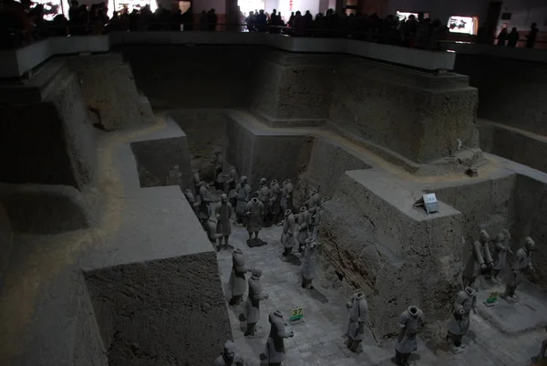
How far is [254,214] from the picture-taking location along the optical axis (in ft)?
26.2

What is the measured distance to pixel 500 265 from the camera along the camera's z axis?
7156 mm

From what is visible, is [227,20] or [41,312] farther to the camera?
[227,20]

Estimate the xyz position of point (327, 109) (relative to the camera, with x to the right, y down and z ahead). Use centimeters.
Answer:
(126, -171, 1011)

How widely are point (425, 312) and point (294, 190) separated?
174 inches

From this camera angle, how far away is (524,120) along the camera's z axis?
1037cm

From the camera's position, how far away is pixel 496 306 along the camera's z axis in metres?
6.85

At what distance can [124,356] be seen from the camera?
4434mm

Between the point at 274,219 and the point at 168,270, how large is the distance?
4.82 metres

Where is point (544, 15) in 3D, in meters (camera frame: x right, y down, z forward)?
(6.87, -4.25, 11.05)

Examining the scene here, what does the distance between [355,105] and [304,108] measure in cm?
136

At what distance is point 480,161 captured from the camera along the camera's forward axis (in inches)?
314

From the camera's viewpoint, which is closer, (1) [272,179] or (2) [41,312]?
(2) [41,312]

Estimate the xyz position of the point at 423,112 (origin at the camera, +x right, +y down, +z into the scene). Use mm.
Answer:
(2519, -1179, 7324)

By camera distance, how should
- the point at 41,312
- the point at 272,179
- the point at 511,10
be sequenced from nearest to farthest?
the point at 41,312 → the point at 272,179 → the point at 511,10

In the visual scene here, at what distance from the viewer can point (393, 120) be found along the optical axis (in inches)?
315

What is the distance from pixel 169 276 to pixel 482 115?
33.1 feet

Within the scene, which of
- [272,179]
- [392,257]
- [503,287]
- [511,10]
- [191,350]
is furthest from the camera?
[511,10]

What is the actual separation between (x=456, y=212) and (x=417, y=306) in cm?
141

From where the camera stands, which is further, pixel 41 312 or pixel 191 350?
pixel 191 350

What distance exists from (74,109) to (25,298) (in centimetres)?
338

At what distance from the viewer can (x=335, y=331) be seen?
599cm

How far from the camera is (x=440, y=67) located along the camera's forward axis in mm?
7473
